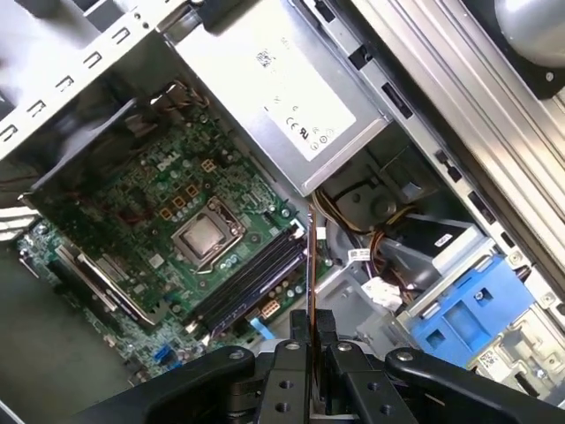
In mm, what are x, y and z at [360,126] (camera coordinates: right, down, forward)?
(52, -60, 233)

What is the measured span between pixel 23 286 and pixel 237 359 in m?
0.34

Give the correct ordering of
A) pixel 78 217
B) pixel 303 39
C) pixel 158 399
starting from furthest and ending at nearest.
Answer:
1. pixel 78 217
2. pixel 303 39
3. pixel 158 399

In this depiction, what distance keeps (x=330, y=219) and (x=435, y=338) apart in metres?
0.17

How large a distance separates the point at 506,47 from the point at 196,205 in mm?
387

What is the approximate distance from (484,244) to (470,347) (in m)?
0.07

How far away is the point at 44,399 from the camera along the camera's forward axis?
0.28m

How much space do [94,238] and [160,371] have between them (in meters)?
0.17

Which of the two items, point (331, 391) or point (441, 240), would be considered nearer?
point (331, 391)

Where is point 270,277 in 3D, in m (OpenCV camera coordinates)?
(-0.013, 0.066, 0.371)

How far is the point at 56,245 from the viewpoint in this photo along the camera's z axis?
36.6 centimetres

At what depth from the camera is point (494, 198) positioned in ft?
0.75

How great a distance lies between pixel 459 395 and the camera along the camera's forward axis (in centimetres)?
8.8

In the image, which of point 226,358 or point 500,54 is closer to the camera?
point 226,358

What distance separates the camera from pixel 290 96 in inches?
9.01

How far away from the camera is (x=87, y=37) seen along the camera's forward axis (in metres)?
0.36

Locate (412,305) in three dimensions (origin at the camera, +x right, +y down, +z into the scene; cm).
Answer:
(8.9, 6.2, 24.0)

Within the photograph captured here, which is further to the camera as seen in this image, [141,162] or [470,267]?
[141,162]

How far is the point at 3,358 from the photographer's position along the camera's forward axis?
0.27 m

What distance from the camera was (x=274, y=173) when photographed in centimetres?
38.2

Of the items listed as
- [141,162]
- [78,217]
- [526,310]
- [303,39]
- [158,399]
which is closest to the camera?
[158,399]

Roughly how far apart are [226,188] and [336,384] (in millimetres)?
289

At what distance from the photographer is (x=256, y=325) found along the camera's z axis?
36.4 centimetres
